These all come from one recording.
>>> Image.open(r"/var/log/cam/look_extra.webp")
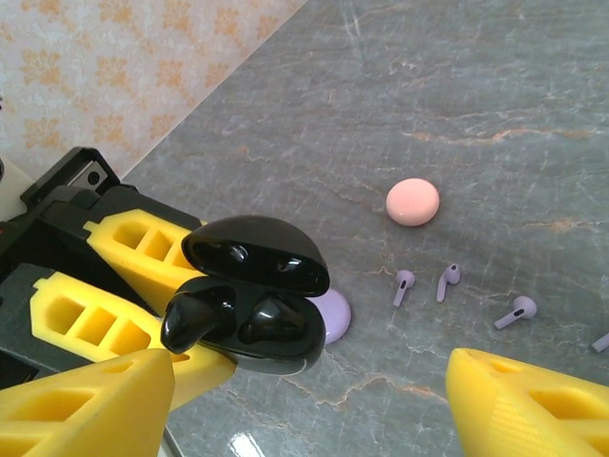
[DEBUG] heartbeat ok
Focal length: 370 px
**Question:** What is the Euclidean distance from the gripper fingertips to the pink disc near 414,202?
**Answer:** 27.7 cm

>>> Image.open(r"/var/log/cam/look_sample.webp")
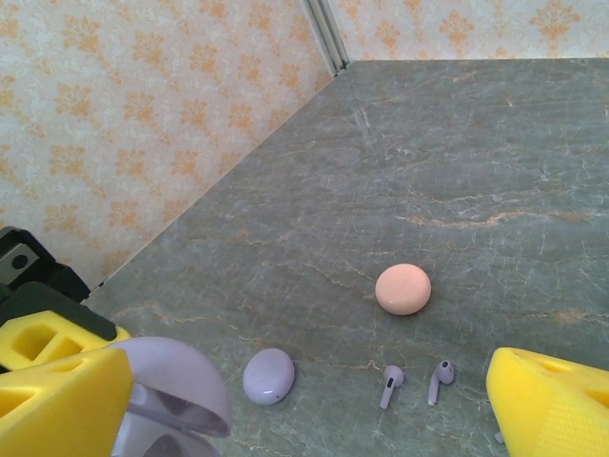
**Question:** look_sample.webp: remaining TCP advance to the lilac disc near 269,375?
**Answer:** 16.7 cm

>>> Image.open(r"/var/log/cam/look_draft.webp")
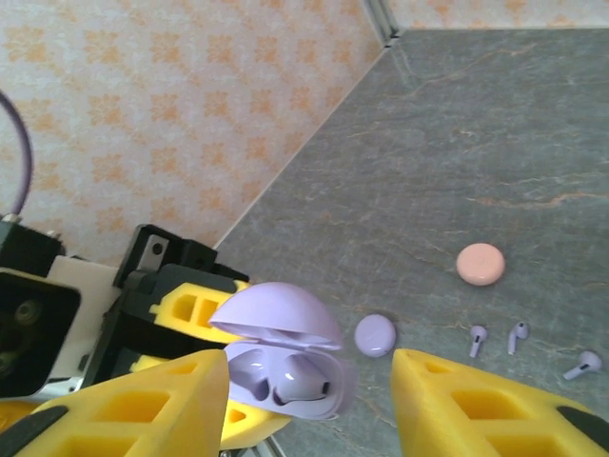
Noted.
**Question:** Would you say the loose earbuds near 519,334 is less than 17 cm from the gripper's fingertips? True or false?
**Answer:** False

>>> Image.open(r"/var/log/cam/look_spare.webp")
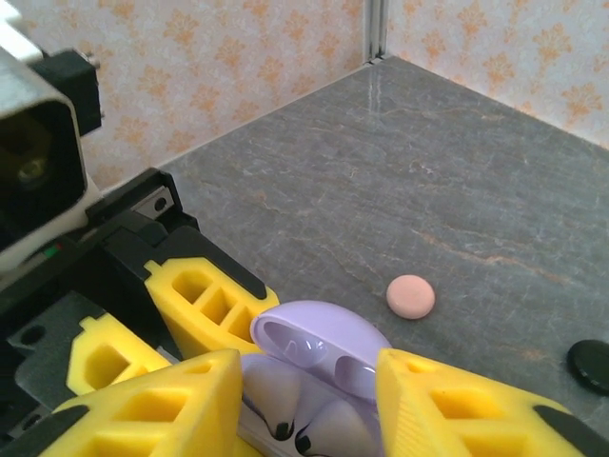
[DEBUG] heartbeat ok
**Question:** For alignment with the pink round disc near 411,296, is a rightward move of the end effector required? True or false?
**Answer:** True

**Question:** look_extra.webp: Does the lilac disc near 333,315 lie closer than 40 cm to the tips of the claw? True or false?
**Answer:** True

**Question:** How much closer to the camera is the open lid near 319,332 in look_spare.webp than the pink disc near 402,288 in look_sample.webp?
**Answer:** 23.0 cm

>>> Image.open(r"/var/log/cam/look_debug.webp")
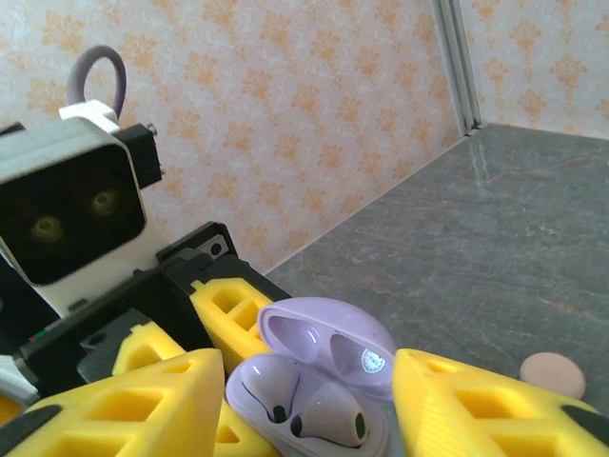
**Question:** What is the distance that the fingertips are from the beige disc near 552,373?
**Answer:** 33.9 cm

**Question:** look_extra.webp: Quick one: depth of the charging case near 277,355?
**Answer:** 10.5 cm

